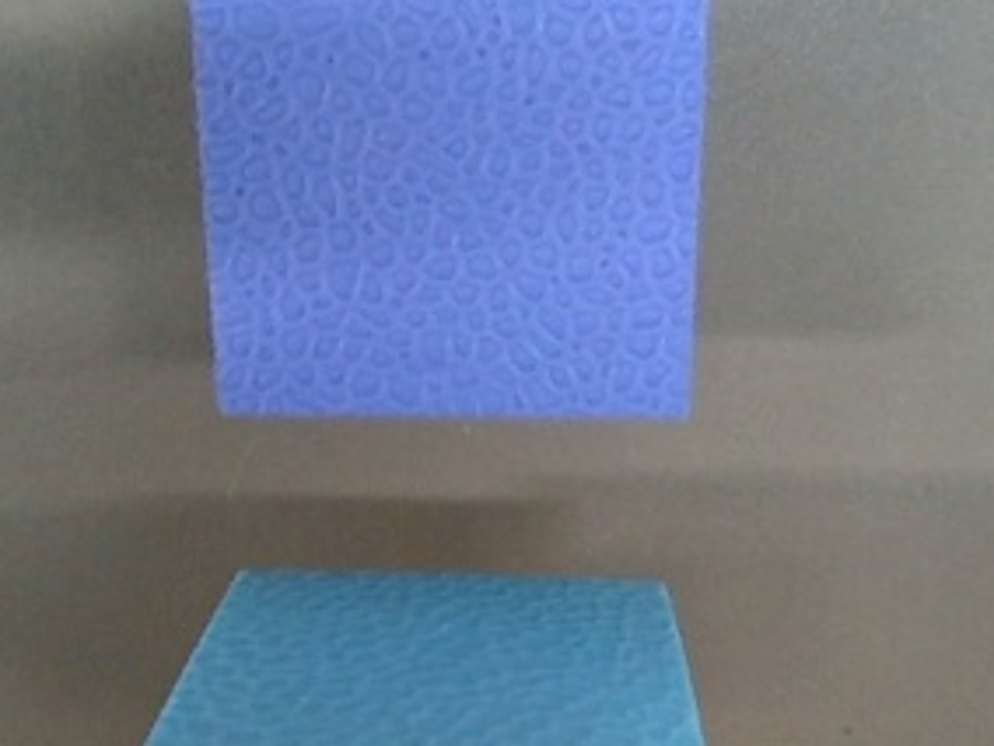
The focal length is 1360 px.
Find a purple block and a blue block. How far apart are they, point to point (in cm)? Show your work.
Purple block: at (449, 166), depth ≈ 15.6 cm
Blue block: at (421, 709), depth ≈ 15.1 cm
Gap across the image ≈ 6.2 cm
Depth gap = 15.6 - 15.1 = 0.5 cm
Total distance = √(gap across the image² + depth gap²) = √(6.2² + 0.5²) = 6.2 cm
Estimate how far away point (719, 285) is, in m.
0.225
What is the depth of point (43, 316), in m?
0.230
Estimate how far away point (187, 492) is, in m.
0.241
